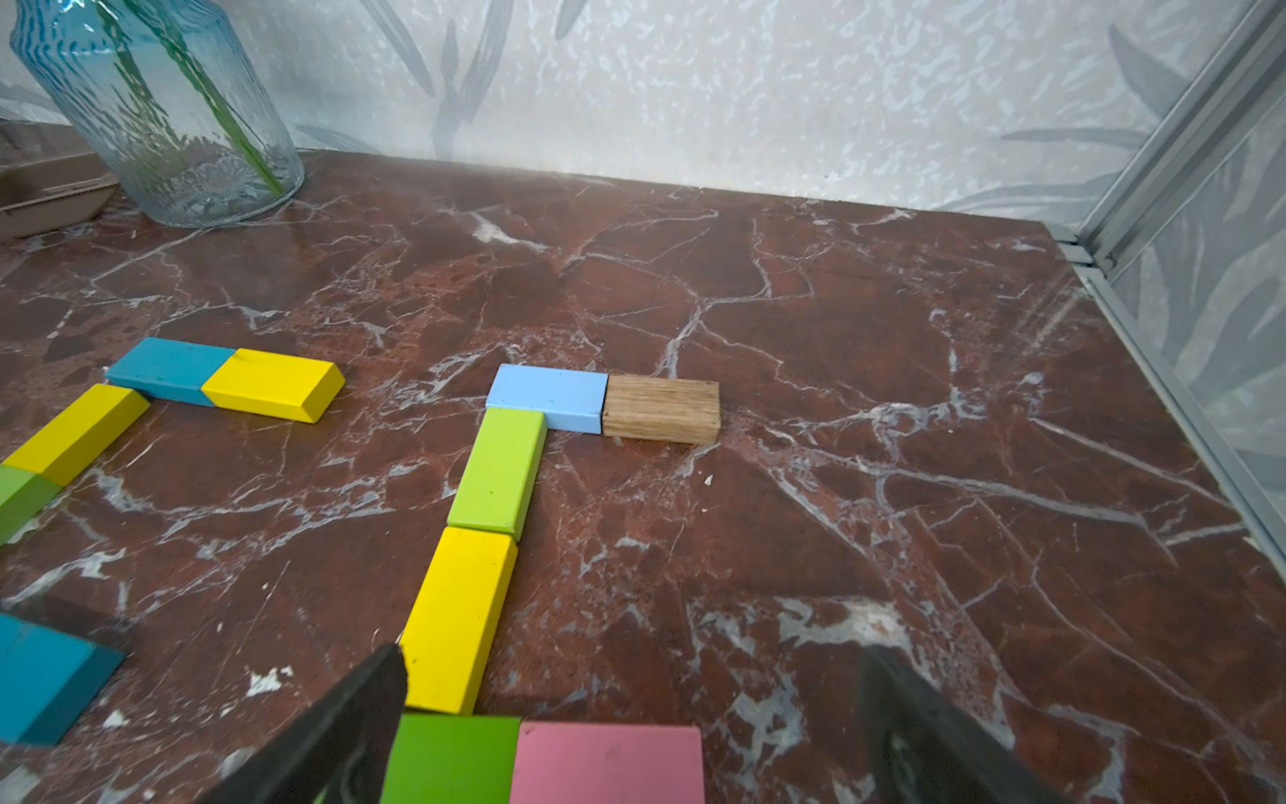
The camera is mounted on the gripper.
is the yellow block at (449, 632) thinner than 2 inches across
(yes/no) Yes
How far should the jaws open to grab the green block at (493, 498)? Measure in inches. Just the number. 1.3
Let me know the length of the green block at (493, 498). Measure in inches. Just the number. 2.3
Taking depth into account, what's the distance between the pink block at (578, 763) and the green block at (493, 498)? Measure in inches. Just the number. 3.9
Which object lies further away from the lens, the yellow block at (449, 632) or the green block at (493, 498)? green block
